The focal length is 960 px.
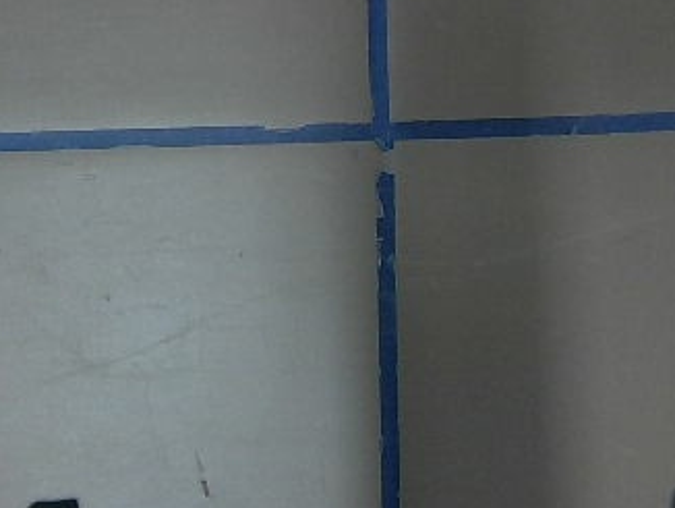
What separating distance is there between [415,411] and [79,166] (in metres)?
0.23

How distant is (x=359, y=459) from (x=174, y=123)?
0.21 metres

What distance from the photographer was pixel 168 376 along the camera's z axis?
1.732ft

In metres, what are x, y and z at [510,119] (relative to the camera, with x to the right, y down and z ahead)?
(0.092, -0.072, 0.512)

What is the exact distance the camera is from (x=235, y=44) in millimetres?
496

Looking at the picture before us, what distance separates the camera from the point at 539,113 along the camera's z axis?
512mm

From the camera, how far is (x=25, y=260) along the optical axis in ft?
1.68

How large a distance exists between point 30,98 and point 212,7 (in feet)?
0.35

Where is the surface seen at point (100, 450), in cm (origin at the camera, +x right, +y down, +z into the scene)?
(-13.0, 10.8, 53.4)

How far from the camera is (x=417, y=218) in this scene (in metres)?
0.52

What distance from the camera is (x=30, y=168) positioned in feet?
1.65

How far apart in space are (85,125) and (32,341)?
121 mm

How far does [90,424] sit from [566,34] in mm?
332

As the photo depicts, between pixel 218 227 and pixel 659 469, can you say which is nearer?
pixel 218 227

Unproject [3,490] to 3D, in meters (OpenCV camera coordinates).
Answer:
(-0.184, 0.130, 0.535)

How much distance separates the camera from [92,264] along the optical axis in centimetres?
51.4

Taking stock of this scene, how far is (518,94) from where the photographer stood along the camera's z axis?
0.51 m

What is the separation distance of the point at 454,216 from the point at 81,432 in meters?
0.23

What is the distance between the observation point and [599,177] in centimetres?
52.0

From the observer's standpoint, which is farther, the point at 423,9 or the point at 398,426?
the point at 398,426

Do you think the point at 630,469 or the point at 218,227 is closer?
the point at 218,227
